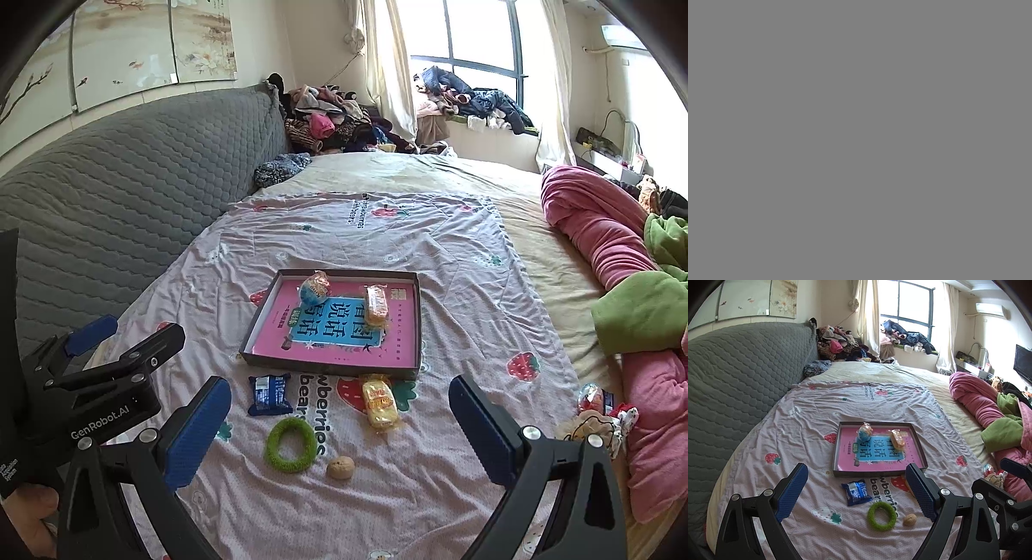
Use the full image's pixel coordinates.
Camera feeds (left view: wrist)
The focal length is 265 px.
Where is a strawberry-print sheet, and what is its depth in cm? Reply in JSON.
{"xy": [452, 267], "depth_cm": 56.1}
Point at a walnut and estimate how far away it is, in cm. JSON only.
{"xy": [341, 468], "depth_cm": 27.9}
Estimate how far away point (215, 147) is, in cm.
94.6
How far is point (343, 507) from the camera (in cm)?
25.3
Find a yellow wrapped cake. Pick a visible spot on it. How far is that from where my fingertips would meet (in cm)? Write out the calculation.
Where the fingertips would meet: at (343, 374), depth: about 12.9 cm
Yellow wrapped cake: at (379, 402), depth: about 34.5 cm
Ahead = object depth - fingertip depth = 34.5 - 12.9 = 21.6 cm
Right of the fingertips: about 5.1 cm
Down from the fingertips: about 10.5 cm
Straight-line distance = sqrt(ahead^2 + right^2 + down^2) = sqrt(21.6^2 + 5.1^2 + 10.5^2) = 24.6 cm
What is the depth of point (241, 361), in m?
0.454
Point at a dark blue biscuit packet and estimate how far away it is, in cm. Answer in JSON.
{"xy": [270, 395], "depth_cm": 38.2}
